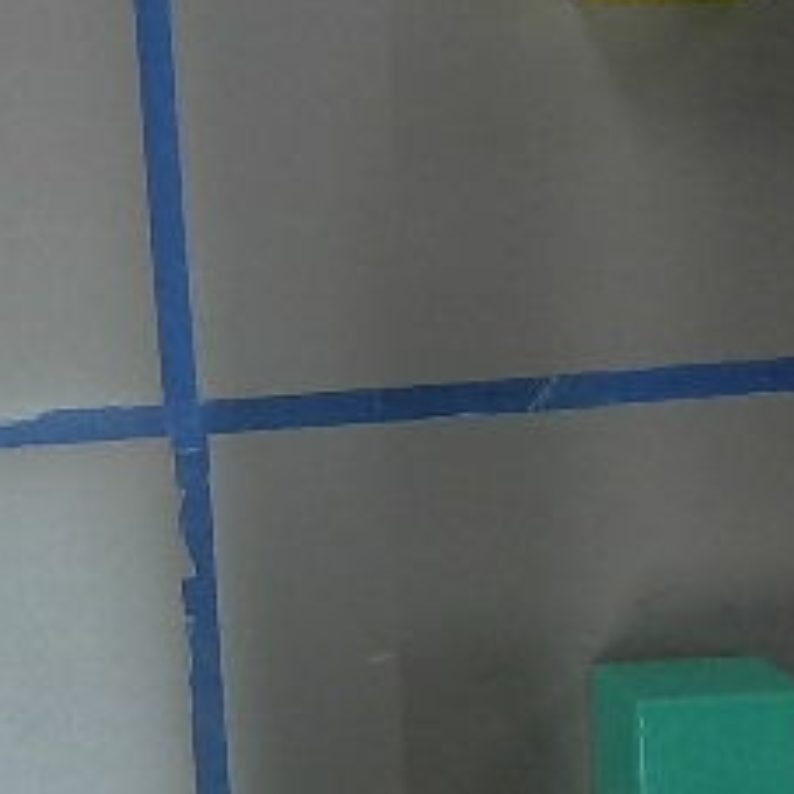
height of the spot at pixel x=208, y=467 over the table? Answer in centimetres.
0.0 cm.
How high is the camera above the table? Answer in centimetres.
46.7 cm.
